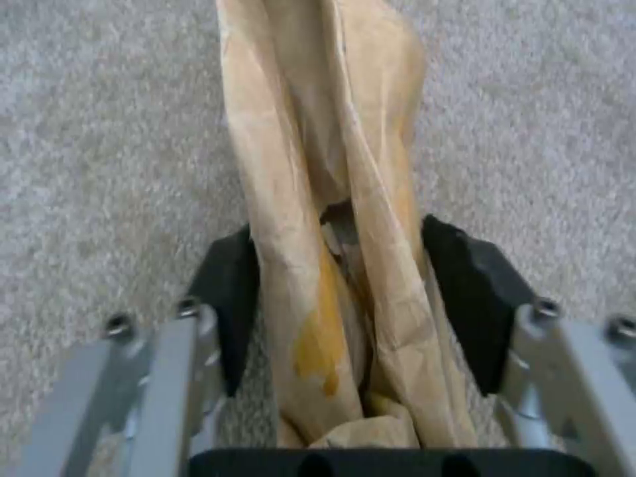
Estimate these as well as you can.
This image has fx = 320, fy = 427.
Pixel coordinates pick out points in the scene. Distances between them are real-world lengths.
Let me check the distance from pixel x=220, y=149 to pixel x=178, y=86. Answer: Around 3.7 cm, point to point.
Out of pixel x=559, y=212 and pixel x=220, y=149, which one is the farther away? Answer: That would be pixel x=559, y=212.
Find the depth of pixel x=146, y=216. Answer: Approximately 14.3 cm.
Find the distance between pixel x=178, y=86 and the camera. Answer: 16.6 cm from the camera.
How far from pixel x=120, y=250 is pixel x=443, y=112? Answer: ~17.9 cm
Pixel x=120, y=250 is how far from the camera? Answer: About 13.6 cm from the camera.
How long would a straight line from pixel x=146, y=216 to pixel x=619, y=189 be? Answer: 26.6 cm or so.
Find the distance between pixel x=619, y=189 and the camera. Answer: Depth: 19.6 cm.
